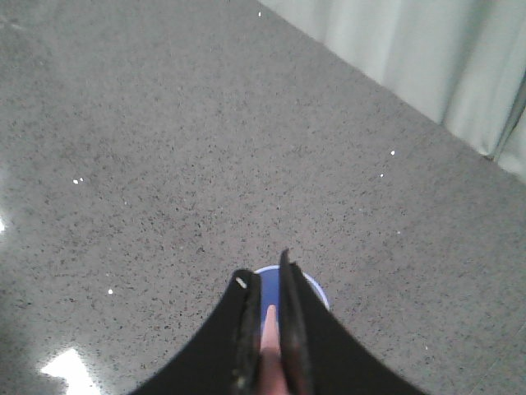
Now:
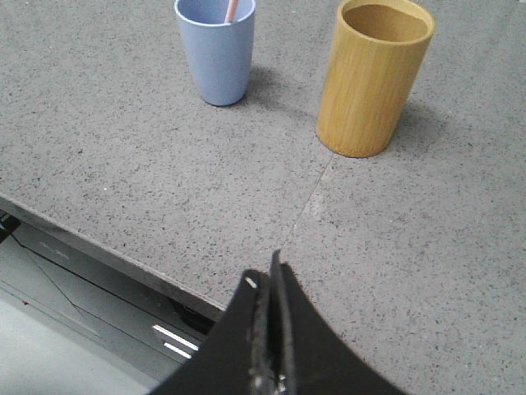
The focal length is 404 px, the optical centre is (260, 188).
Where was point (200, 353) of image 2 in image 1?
on the gripper
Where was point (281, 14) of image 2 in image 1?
[382, 232]
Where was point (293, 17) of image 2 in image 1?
[395, 243]
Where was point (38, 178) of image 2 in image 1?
out of view
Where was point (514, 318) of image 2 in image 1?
out of view
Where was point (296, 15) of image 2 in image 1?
[400, 240]
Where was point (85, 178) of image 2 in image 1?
out of view
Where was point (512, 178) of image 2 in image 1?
out of view
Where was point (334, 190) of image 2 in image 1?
out of view
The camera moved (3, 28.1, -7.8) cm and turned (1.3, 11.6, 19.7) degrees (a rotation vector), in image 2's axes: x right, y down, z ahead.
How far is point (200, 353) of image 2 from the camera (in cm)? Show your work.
Match in image 1: it moves with the camera, so can't triangulate
Estimated depth ≈ 7.4 cm
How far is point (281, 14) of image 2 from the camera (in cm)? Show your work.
Match in image 1: (382, 232)
Lens distortion: small
Corrected for the turn = (382, 232) rotated by (-1.3, -11.6, -19.7) degrees = (307, 211)
Parallax in y = 211 - 14 = 197 px
Pixels from centre = 211 - 188 = 23 px
Depth = (focal length * move down - pixels from centre * move ahead) / parallax = (404 * 28.1 - 23 * (-7.8)) / 197 = (11352.4 - (-179.4)) / 197 = 11531.8 / 197 = 58.5 cm
